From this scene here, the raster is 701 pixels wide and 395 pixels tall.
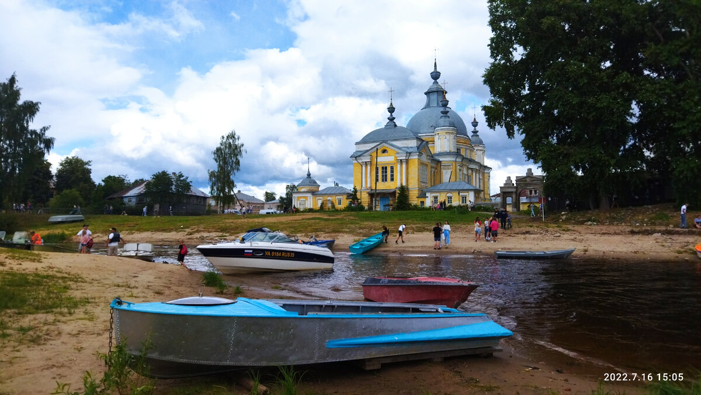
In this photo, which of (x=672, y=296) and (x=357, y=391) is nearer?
(x=357, y=391)

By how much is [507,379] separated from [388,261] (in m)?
18.2

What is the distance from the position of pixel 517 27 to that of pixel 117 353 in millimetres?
38646

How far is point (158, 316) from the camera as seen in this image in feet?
21.4

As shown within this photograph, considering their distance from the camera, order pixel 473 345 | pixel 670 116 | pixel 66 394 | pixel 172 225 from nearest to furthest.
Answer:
pixel 66 394 → pixel 473 345 → pixel 670 116 → pixel 172 225

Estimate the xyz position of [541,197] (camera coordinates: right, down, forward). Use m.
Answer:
(18.86, 0.00, 45.38)

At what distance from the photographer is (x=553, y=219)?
1489 inches

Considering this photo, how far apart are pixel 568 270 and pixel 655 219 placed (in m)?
16.4

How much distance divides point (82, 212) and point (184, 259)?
4350cm

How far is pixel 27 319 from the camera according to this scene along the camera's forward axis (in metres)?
8.94

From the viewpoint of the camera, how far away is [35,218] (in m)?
53.6

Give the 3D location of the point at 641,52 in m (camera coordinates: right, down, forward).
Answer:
(21.83, -10.86, 34.50)

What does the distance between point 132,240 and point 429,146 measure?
49.3 metres

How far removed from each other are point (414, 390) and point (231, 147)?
68.9 meters

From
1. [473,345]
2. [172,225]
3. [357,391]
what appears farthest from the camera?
[172,225]

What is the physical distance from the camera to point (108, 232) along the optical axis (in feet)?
161

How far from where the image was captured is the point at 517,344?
9617 millimetres

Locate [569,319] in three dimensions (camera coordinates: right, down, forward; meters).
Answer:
(5.52, 3.07, 11.62)

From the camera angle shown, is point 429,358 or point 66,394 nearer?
point 66,394

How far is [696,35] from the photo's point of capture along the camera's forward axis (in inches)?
1172

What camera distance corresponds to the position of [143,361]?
654 centimetres

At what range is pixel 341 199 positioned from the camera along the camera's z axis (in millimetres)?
73438

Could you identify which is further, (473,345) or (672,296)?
(672,296)
